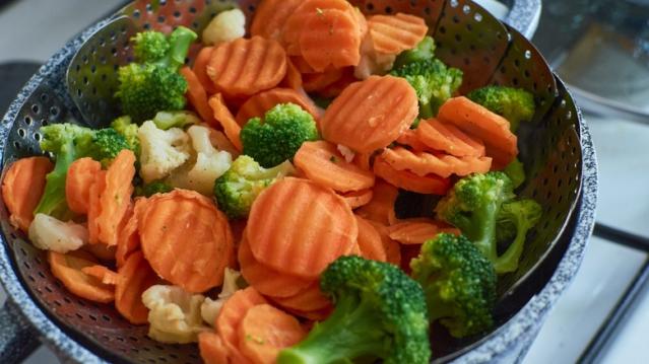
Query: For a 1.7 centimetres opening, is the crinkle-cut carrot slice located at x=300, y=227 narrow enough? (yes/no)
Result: No.
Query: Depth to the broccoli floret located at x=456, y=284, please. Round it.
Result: The z-distance from the camera to the broccoli floret located at x=456, y=284 is 39 centimetres.
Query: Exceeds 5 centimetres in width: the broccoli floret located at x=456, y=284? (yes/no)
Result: No.
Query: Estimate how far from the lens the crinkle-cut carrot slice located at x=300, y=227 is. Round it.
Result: The crinkle-cut carrot slice located at x=300, y=227 has a depth from the camera of 41 centimetres.
